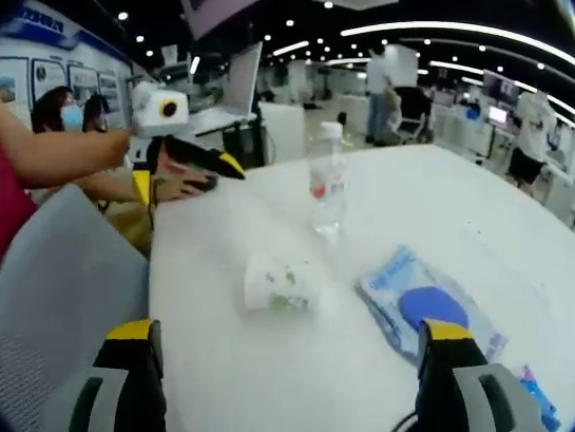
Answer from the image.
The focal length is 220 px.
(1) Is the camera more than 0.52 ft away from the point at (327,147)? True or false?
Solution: true
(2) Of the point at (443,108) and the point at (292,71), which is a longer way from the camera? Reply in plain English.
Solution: The point at (292,71) lies farther out.
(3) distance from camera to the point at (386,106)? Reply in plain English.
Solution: It's about 9.6 ft away.
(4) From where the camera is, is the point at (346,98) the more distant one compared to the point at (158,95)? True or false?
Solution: true
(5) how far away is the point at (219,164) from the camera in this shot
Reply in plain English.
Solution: 1.0 ft from the camera.
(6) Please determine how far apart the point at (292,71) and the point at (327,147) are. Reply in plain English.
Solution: Best guess: 18.5 ft.
